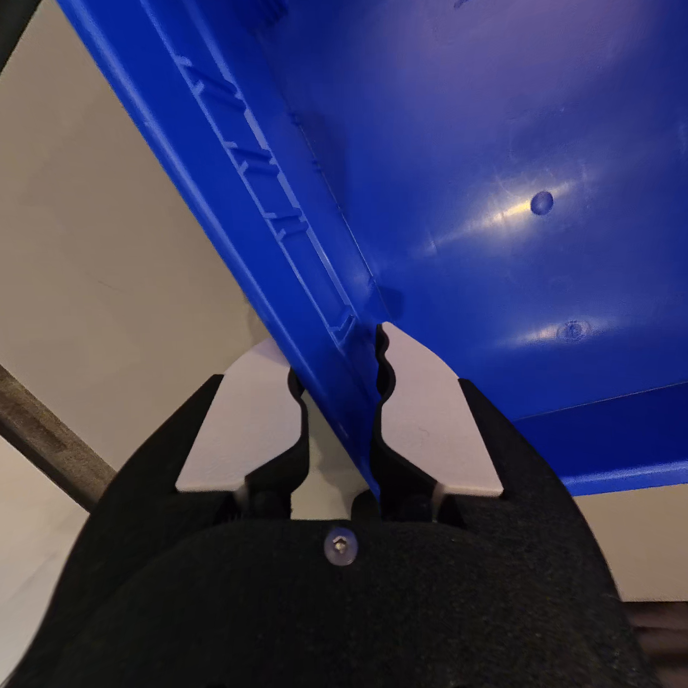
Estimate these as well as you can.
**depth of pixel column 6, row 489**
roughly 167.6cm

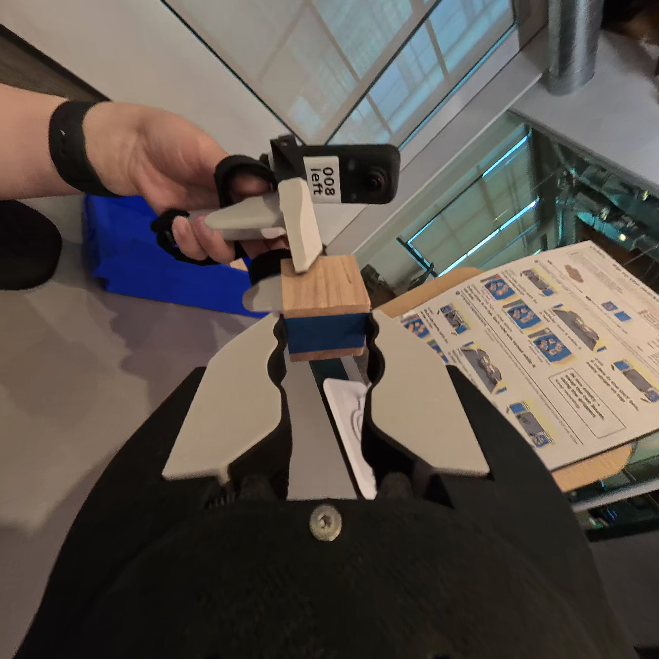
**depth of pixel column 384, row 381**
roughly 8.7cm

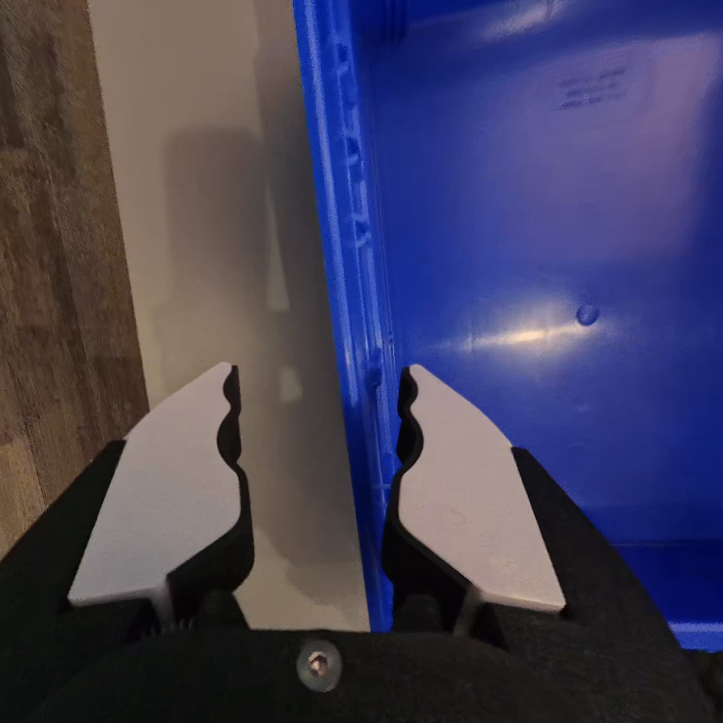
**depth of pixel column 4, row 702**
roughly 4.1cm

